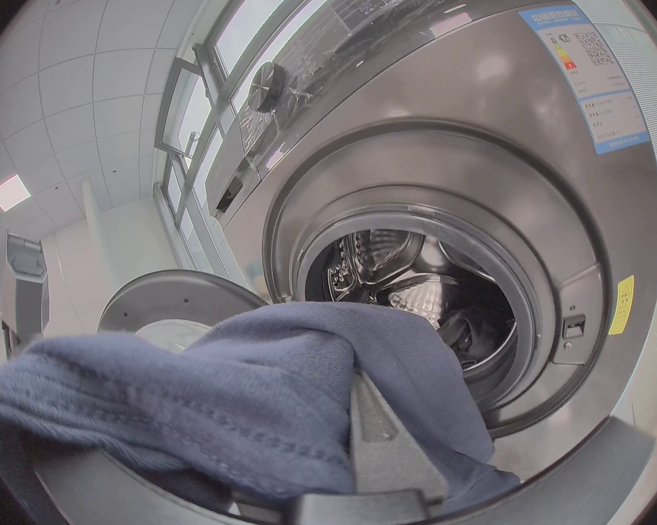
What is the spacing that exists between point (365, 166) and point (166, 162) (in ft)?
11.871

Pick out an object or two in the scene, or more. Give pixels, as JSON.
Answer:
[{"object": "garment", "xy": [234, 404]}]

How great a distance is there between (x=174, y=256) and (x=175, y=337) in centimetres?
342.8

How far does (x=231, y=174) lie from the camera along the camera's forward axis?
26.8cm

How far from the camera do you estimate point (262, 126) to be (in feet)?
0.637

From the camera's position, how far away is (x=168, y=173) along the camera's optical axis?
2433 mm

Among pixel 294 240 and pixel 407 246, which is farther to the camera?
pixel 407 246

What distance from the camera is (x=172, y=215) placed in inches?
112.32

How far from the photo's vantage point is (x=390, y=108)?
123mm

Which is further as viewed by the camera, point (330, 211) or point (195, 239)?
point (195, 239)

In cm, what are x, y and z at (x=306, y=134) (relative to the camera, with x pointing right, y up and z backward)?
(-2.2, 12.6, -17.4)

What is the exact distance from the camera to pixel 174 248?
2.778 meters

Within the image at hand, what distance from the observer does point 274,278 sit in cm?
34.1

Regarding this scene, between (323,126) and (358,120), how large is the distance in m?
0.036

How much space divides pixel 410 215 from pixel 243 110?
10.21 inches

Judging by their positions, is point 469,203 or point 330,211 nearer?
point 469,203

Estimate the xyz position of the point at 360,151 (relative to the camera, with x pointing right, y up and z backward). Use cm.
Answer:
(2.8, 9.7, -15.8)

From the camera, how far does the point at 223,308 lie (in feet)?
0.986
